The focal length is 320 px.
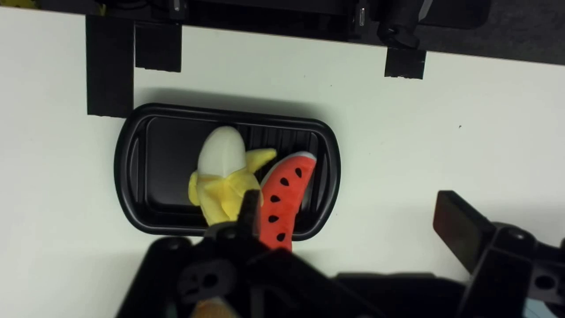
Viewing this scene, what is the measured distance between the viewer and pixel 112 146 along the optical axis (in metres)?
0.378

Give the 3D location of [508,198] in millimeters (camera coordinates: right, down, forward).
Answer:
(315, 53, 456)

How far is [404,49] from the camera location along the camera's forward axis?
1.270 ft

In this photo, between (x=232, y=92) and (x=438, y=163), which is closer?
(x=232, y=92)

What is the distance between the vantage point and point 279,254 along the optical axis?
0.097 m

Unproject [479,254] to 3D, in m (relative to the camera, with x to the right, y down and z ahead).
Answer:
(0.074, 0.036, 0.123)

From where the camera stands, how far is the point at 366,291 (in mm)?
88

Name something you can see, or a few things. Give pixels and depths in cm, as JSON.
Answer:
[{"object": "black baking tray", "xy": [169, 159], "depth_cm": 38.6}, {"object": "plush banana", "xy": [223, 161], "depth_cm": 34.9}, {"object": "white table", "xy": [419, 141], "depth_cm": 41.9}, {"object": "plush watermelon slice", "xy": [288, 190], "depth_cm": 36.2}]

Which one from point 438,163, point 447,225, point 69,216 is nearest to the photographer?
point 447,225

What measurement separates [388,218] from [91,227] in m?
0.381

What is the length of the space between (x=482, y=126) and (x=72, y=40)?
498mm

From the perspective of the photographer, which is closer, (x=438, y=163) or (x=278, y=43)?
(x=278, y=43)

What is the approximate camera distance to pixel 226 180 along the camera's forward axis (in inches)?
13.67

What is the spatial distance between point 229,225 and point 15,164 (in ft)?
1.253

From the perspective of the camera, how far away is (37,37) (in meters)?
0.341

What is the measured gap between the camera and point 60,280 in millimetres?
409

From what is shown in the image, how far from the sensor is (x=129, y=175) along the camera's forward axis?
1.200ft

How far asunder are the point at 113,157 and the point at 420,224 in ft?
1.335
